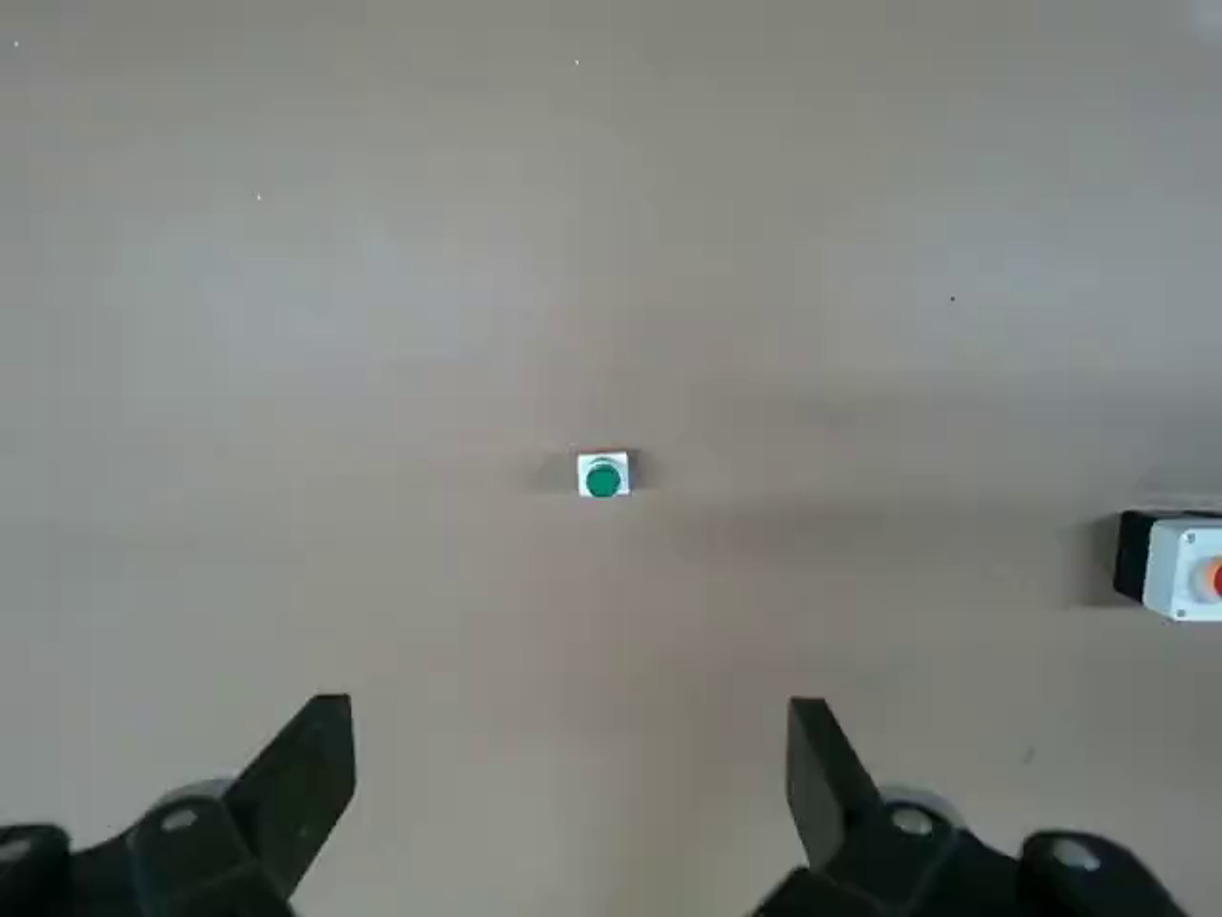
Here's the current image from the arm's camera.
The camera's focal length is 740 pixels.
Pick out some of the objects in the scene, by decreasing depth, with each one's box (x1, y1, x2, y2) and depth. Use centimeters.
emergency stop button box: [1113, 510, 1222, 623]; 55.2 cm
white cube with green circle: [577, 451, 632, 499]; 53.3 cm

